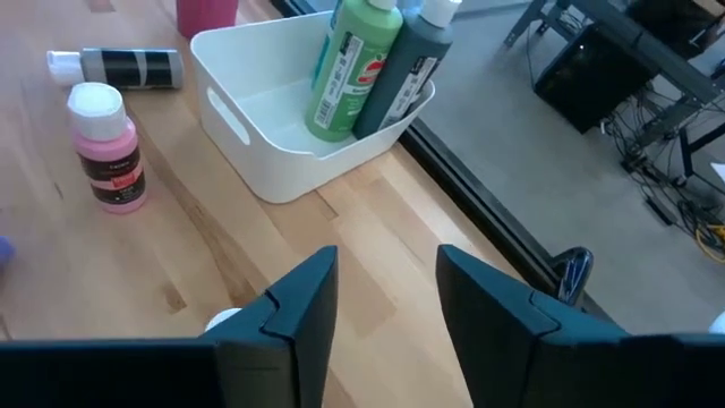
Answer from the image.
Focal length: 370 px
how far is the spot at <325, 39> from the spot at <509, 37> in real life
It comes to 2.75 meters.

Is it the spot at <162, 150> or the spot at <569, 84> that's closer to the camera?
Should be the spot at <162, 150>.

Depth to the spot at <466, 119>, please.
2.01 meters, roughly.

